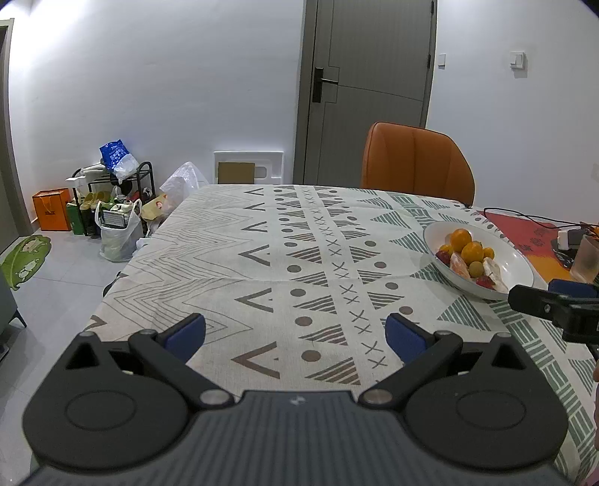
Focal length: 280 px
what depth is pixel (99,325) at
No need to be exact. 24 centimetres
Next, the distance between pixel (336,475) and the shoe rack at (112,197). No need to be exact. 199 centimetres
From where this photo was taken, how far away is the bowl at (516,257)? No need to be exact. 37 centimetres
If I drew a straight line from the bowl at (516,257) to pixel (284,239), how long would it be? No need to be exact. 40 centimetres
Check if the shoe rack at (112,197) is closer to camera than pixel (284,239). No
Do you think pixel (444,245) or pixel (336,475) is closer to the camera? Pixel (336,475)
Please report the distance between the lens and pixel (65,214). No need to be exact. 166 centimetres
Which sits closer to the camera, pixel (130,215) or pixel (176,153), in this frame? Pixel (130,215)
